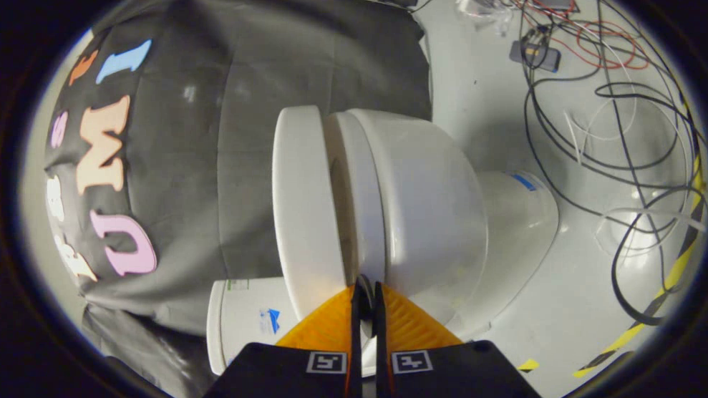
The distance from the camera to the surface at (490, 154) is 0.412 m.
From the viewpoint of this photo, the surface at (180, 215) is 0.598 m away.
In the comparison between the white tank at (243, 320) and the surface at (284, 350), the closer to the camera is the surface at (284, 350).
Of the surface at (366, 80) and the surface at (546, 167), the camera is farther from the surface at (366, 80).
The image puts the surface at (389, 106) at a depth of 0.667 m.
